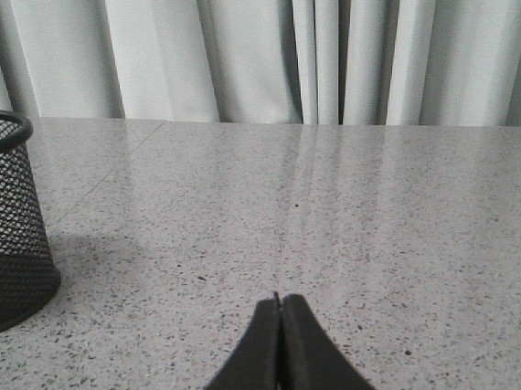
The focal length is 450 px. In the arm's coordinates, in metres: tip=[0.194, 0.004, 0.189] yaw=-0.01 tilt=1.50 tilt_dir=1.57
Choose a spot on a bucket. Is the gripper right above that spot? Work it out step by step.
Bucket: pixel (11, 218)
Going straight down, the gripper lands: below the picture
Error right in the picture ≈ -0.135 m
Error up in the picture ≈ 0.112 m
Picture right, in the arm's axes = (cos(yaw), sin(yaw)) = (cos(-0.01), sin(-0.01)) = (1.000, -0.010)
Picture up, in the arm's axes = (-sin(yaw), cos(yaw)) = (0.010, 1.000)
Move = error right × picture right + error up × picture up = -0.135 × (1.000, -0.010) + 0.112 × (0.010, 1.000) = (-0.134, 0.113) m
Target = tip + move = (0.194, 0.004) + (-0.134, 0.113) = (0.060, 0.117) m
Distance to move = √((-0.134)² + 0.113²) = 0.175 m
Lined up (within 0.02 m)? 0.175 ≥ 0.02, so no
